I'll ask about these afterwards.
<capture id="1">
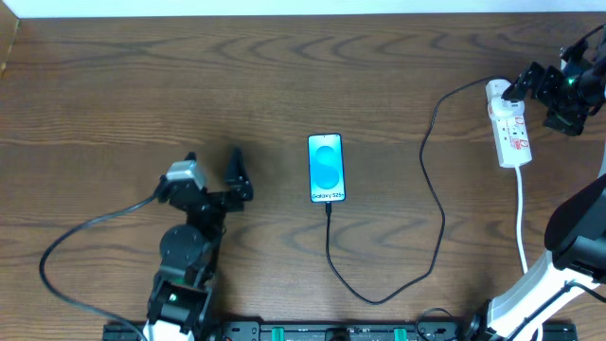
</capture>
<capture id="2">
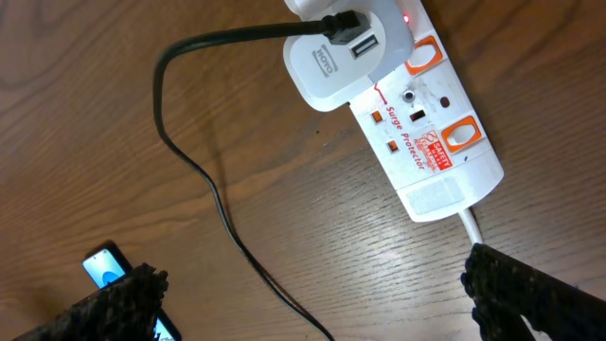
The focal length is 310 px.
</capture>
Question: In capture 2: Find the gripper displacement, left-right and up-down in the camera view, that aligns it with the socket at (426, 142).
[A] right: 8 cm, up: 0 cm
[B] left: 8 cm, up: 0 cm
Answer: [A] right: 8 cm, up: 0 cm

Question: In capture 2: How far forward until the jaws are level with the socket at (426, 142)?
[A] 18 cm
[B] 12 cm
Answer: [B] 12 cm

